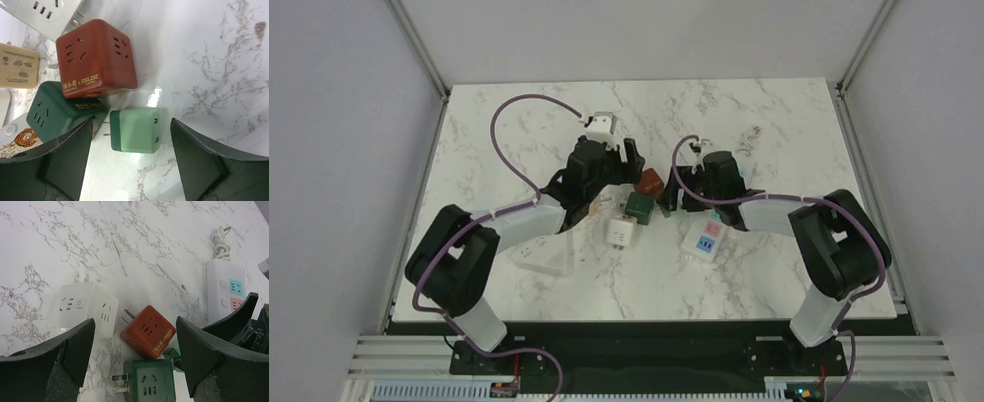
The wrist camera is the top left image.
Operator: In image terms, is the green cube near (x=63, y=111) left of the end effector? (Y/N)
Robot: Y.
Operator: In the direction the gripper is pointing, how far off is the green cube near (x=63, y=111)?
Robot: It's 9 millimeters.
